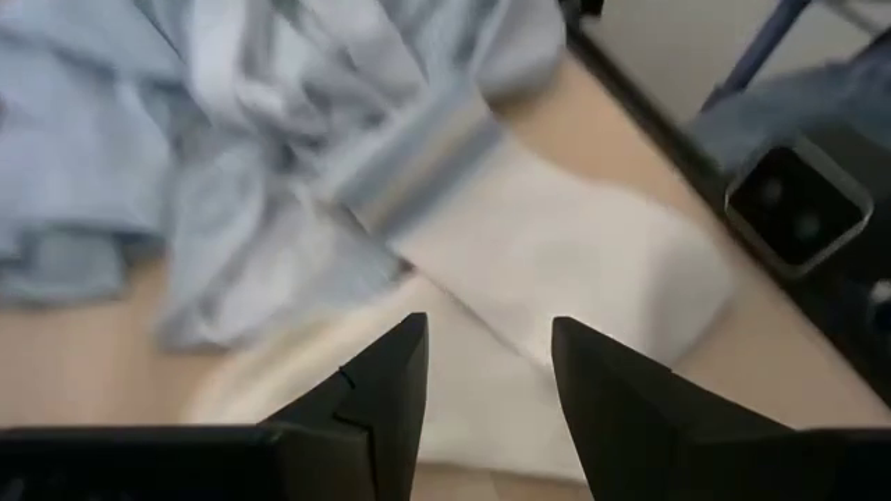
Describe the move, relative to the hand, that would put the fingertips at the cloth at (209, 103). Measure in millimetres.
You'd move 137 mm to the left, 50 mm up and 151 mm forward.
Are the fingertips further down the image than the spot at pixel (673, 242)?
Yes.
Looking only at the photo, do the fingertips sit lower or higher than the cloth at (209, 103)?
The fingertips are lower in the photo.
